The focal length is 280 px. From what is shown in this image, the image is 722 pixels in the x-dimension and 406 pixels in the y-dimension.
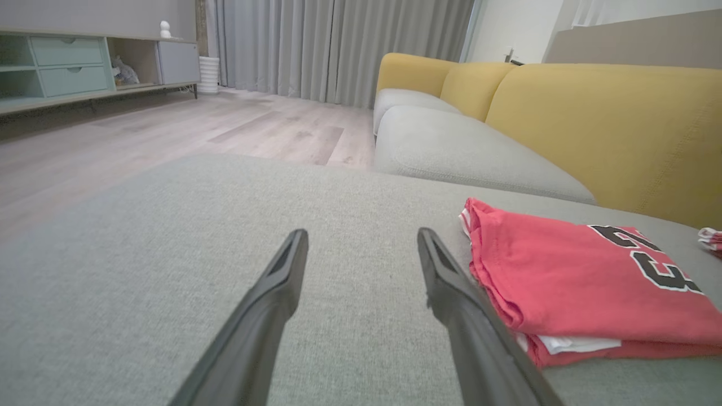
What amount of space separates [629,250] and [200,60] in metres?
3.344

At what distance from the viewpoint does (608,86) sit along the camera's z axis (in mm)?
775

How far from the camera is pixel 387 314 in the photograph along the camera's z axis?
20.3 centimetres

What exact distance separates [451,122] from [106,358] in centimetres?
119.0

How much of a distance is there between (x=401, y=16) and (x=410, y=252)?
364.3 cm

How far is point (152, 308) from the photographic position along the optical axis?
183mm

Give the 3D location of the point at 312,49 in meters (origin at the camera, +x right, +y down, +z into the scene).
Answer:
(-0.588, -1.992, 3.274)

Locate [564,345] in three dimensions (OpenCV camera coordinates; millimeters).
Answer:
(134, 86, 176)

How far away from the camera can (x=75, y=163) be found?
113.3 cm

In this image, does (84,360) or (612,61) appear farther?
(612,61)

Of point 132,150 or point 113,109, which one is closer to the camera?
point 132,150

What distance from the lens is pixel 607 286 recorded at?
0.216 meters

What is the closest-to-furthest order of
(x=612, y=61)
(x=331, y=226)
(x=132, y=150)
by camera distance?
(x=331, y=226)
(x=612, y=61)
(x=132, y=150)

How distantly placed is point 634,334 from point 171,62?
291.6 cm

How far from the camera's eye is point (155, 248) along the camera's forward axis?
0.230 meters

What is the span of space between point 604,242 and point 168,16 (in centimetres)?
336.9

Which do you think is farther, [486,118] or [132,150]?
[486,118]

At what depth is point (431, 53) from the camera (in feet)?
10.576

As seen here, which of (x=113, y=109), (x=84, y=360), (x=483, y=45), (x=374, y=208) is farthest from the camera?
(x=483, y=45)

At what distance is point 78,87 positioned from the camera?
1.462 meters

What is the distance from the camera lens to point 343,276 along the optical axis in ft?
0.750

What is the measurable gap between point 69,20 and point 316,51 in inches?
89.54

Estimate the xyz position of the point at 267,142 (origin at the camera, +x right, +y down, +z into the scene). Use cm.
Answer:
(-58.8, -45.3, 171.5)
